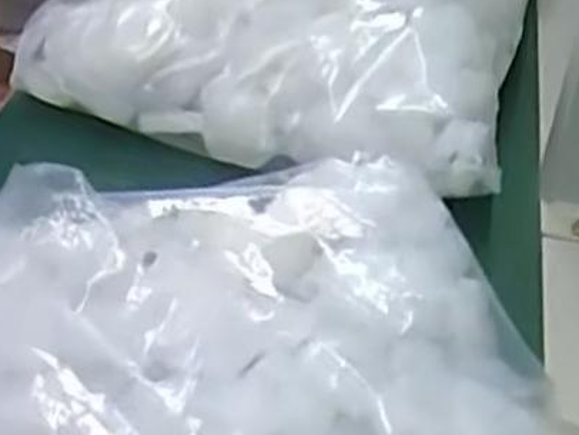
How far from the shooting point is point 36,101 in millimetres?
558

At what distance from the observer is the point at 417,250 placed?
449 millimetres

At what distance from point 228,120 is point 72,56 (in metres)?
0.091

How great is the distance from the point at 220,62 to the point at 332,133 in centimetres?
7.0

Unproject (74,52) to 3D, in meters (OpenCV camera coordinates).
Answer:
(-0.112, -0.086, 0.556)

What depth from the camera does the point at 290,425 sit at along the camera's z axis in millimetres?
380

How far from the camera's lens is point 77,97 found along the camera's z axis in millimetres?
554

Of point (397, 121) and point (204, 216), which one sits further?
point (397, 121)

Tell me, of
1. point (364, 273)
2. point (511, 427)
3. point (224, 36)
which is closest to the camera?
point (511, 427)

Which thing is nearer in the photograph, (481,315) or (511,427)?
(511,427)

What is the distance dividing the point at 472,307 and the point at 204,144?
0.176 m

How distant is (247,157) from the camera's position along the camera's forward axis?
0.539m

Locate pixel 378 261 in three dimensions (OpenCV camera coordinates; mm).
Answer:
(36, 18, 431)

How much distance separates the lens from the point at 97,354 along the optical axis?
0.360m

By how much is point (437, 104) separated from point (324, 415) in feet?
0.651

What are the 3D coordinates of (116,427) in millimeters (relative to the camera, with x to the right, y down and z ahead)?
(-55, 67, 344)

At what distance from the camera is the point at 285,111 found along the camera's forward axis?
0.540m

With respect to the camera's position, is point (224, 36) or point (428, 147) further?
point (224, 36)

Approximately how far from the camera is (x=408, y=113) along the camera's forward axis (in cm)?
51.7

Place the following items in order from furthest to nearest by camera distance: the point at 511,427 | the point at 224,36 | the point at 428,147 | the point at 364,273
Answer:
the point at 224,36 → the point at 428,147 → the point at 364,273 → the point at 511,427

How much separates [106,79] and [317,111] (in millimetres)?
111

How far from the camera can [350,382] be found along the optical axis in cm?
35.3

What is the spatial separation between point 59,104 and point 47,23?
0.045 meters
